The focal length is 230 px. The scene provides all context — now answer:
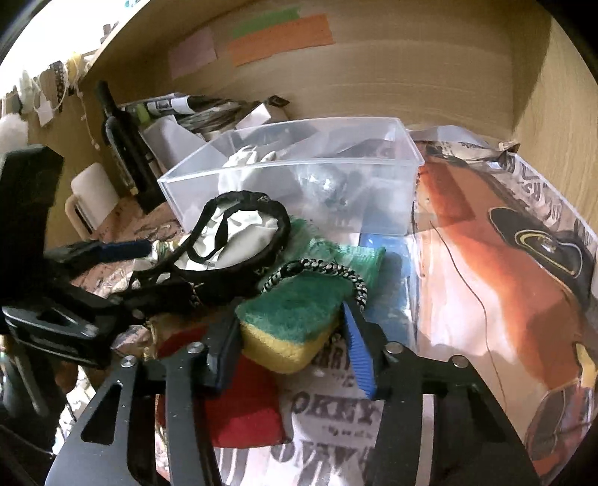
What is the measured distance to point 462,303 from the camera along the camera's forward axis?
0.379 feet

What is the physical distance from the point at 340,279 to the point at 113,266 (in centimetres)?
28.9

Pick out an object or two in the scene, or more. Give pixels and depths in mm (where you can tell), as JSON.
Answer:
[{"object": "dark bottle", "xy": [123, 138], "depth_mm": 288}, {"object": "white mug", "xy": [89, 194]}, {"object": "green net cloth", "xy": [336, 254]}, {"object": "white cloth", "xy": [243, 159]}, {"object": "clear plastic box", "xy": [299, 168]}, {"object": "foil ball", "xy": [325, 183], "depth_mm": 173}]

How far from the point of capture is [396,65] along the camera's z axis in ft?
0.83

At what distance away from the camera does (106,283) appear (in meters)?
0.21

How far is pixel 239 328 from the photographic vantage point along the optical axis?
9.7cm

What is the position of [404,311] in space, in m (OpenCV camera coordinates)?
(0.069, 0.040, 0.129)

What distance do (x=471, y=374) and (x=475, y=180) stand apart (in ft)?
0.92

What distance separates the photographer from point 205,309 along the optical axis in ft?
0.48

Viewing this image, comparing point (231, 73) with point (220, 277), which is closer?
point (220, 277)

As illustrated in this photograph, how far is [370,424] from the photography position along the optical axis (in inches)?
3.17

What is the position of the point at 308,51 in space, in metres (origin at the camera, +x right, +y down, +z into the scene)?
(0.026, -0.334, 0.287)

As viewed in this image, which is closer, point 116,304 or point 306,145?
point 116,304

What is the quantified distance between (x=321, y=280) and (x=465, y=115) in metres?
0.38

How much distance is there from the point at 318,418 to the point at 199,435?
2.76 inches

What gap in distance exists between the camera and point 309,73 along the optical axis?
31.7 centimetres

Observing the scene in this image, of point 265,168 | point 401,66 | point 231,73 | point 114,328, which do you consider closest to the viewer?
point 114,328

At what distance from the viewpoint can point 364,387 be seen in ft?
0.23
